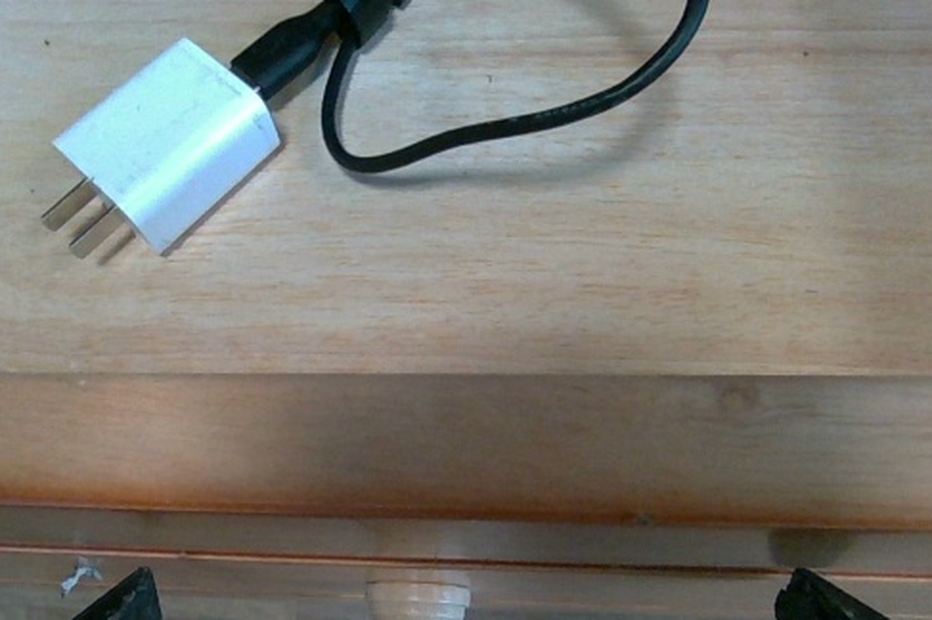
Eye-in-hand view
left/right distance from the fingertips to the charger at 173,142
No need to be exact. Say it as you would aloud.

Left by six centimetres

In the wrist-mounted camera's picture, how far above or below the tool's aim does the charger at 173,142 appear? No need to be exact. Say it as you would aloud.

Up by three centimetres

How far ahead, along the approach direction, is the charger at 173,142 from the gripper fingers? No need to be exact. Say it as you would aloud.

Twelve centimetres

